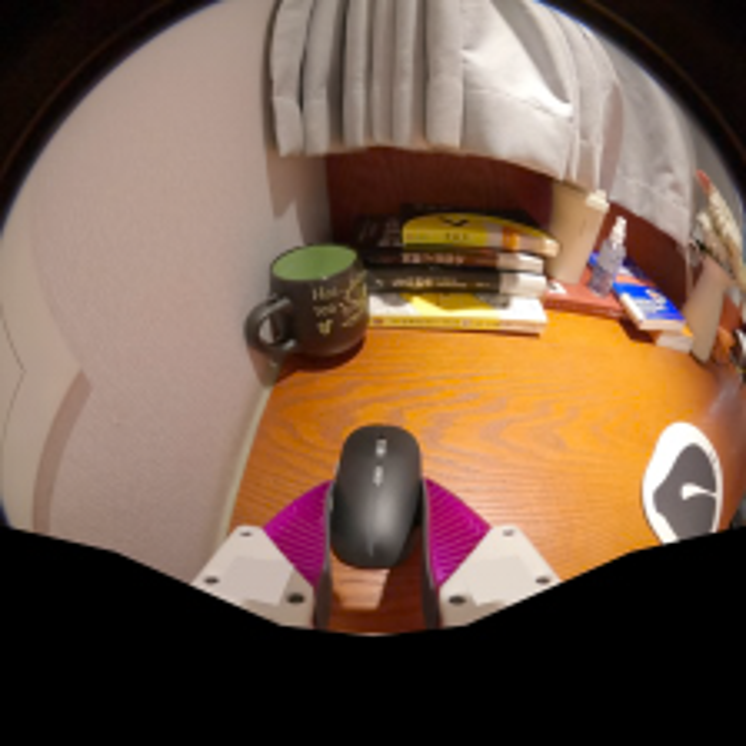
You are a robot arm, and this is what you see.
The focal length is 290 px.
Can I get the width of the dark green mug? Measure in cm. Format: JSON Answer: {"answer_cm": 9.0}
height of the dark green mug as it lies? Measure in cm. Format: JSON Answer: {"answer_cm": 9.9}
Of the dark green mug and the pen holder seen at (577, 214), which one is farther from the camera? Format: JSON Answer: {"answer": "pen holder"}
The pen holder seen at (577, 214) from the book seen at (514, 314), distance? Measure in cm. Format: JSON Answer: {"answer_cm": 18.4}
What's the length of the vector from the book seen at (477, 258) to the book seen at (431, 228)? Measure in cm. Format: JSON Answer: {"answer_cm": 6.7}
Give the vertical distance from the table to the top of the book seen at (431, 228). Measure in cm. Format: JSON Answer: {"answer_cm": 9.5}
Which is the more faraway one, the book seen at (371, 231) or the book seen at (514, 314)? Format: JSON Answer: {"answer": "book seen at (371, 231)"}
